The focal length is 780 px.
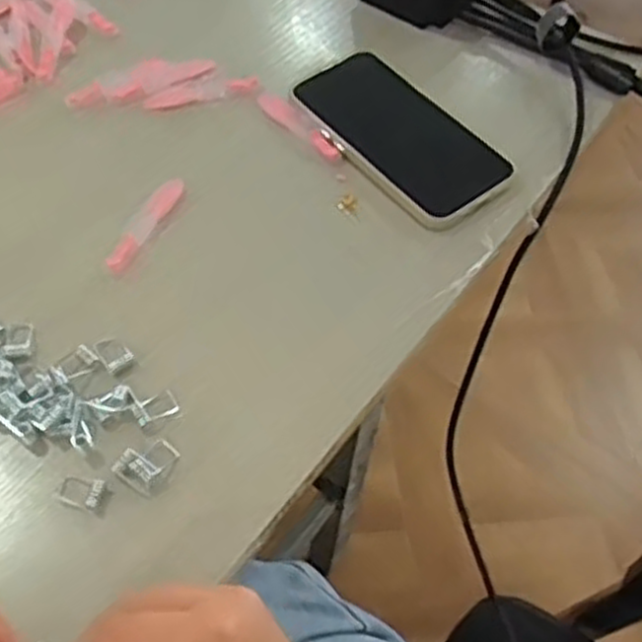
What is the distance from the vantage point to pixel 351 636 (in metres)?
0.421

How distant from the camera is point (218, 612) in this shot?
28.6cm

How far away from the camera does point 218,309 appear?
441 millimetres

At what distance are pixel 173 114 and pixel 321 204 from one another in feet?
0.400

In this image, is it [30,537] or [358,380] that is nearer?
[30,537]

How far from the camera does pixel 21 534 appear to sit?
1.171 feet

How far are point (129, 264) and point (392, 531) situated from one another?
2.543ft

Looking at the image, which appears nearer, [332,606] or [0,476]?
[0,476]

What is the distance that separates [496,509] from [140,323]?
2.796 ft

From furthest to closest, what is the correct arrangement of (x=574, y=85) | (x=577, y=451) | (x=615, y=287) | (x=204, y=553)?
(x=615, y=287)
(x=577, y=451)
(x=574, y=85)
(x=204, y=553)

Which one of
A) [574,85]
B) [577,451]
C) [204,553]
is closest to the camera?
[204,553]

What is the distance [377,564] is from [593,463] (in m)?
0.366

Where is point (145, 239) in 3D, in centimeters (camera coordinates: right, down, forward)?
(-10.3, -4.8, 45.1)

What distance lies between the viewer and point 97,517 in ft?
1.185

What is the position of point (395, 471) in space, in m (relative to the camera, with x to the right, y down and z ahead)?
(0.109, 0.221, 1.152)

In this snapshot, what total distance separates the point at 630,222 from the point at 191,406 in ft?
3.884

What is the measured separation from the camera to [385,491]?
1.142 meters

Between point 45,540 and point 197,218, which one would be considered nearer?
point 45,540

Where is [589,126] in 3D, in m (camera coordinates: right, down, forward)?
(0.172, -0.125, 0.514)

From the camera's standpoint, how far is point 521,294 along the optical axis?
4.338ft

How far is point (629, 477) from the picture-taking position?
1.198m

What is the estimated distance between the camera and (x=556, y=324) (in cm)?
130.9

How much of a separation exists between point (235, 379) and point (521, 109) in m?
0.275
